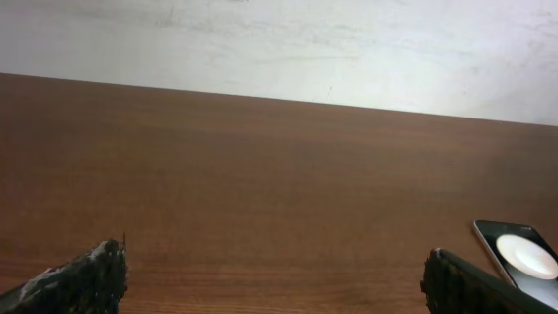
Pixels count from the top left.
From the viewpoint of this photo, the white wall located at column 280, row 32 is 55.9 cm away.
The range offset of the point at column 503, row 7 beyond the point at column 47, row 171 is 16.2 cm.
From the viewpoint of this photo, the point at column 278, row 0 is 53.2 cm away.
